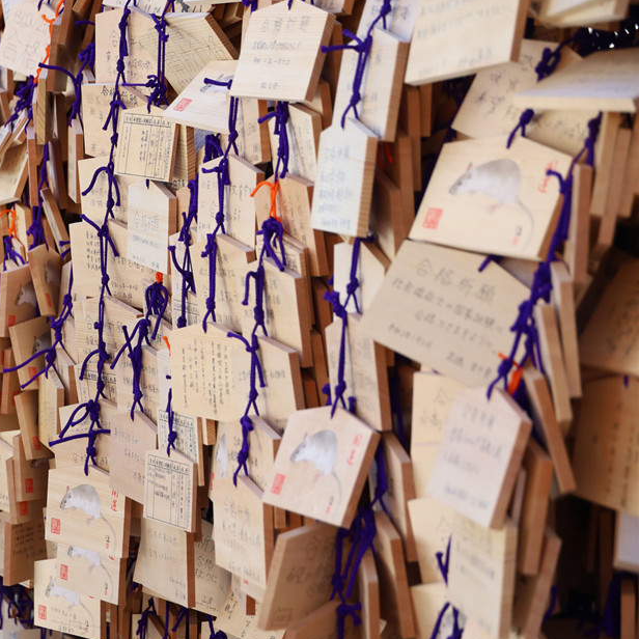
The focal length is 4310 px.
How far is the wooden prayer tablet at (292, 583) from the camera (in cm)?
430.8
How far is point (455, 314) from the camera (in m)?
4.172
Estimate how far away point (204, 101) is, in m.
4.484
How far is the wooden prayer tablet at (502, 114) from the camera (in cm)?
416.4
